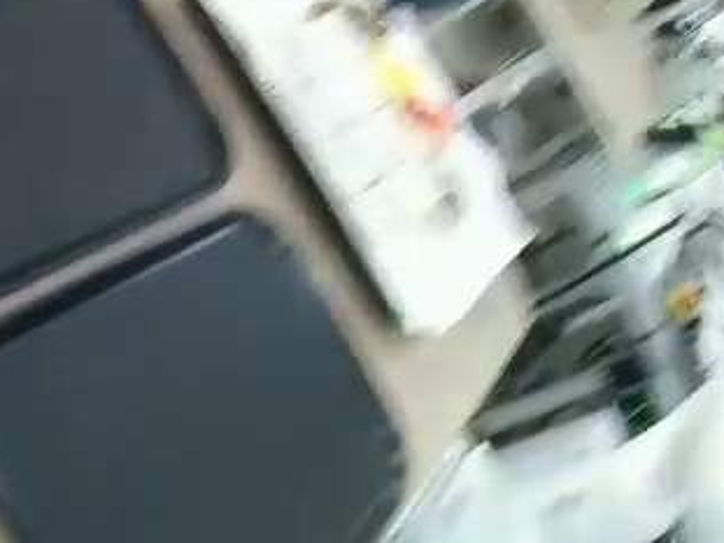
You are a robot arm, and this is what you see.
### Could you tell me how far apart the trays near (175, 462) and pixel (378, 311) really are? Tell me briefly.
About 0.299 meters apart.

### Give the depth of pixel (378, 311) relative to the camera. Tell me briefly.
I'd say 0.750 meters.

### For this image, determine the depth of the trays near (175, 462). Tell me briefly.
About 0.492 meters from the camera.

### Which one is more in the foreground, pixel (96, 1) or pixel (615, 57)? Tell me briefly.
Pixel (96, 1), by the look of it.

